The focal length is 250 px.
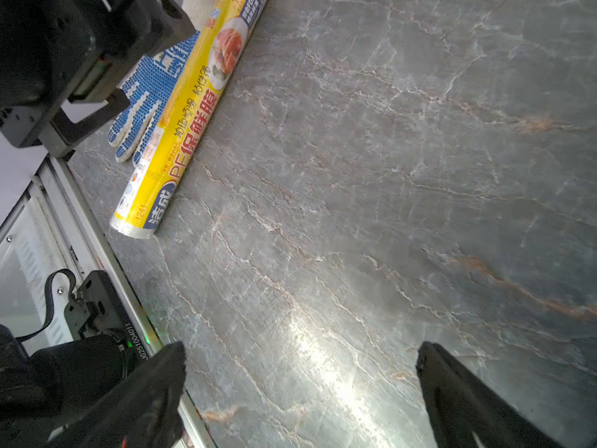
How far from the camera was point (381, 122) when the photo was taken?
0.669ft

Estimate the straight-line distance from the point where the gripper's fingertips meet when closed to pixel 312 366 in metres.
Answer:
0.117

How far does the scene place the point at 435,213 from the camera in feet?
0.596

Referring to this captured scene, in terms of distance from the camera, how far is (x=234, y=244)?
0.783 feet

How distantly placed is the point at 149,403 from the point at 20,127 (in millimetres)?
171

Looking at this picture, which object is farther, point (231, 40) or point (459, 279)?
point (231, 40)

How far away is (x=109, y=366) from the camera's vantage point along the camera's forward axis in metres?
0.235

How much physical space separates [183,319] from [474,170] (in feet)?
0.910

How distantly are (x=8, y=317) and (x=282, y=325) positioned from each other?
408 mm

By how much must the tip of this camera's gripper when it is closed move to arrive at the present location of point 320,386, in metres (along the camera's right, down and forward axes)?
(0.016, 0.068, 0.099)

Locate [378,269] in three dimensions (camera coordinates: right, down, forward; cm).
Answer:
(6.1, 3.2, 19.1)

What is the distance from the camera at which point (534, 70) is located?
0.171m

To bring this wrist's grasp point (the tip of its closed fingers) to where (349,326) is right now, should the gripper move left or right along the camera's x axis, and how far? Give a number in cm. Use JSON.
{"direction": "right", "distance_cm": 3.8}

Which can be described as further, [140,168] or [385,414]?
[140,168]

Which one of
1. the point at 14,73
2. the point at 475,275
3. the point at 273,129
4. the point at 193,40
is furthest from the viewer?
the point at 193,40

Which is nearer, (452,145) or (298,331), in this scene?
(452,145)

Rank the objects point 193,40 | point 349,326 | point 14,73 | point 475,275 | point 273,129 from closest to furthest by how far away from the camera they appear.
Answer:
point 14,73
point 475,275
point 349,326
point 273,129
point 193,40

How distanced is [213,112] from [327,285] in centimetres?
20.6

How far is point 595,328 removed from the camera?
0.476 ft

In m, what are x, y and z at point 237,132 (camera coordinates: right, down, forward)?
(-0.062, -0.087, 0.254)

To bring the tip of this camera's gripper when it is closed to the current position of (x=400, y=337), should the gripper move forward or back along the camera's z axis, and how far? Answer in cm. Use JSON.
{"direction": "forward", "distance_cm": 8.3}

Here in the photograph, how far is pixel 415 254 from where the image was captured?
0.601ft

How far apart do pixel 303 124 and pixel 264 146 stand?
0.138 feet

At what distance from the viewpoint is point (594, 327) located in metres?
0.146

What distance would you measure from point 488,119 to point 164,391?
23.6cm

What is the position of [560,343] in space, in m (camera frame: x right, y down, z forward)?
(0.155, 0.066, 0.150)

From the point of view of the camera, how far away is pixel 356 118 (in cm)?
21.1
